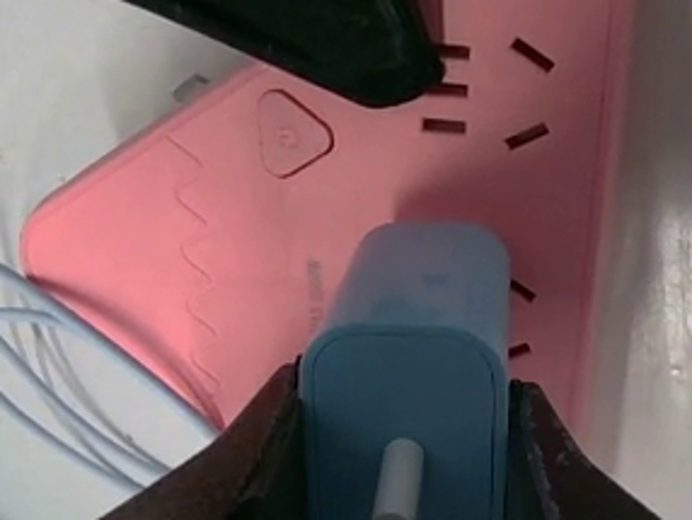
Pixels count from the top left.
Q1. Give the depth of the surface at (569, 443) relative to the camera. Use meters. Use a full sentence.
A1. The surface at (569, 443) is at a depth of 0.112m.

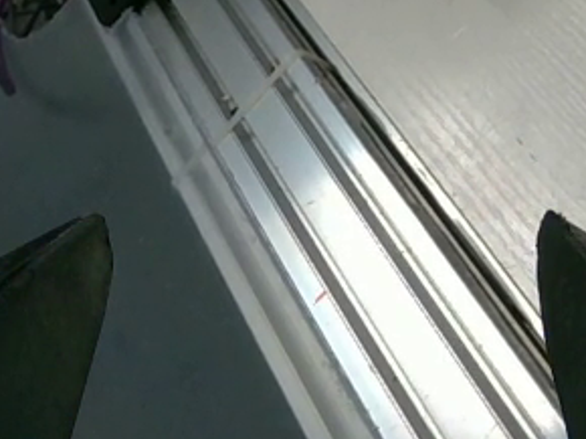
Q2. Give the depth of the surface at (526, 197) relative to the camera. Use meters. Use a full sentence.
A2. The surface at (526, 197) is at a depth of 0.276m.

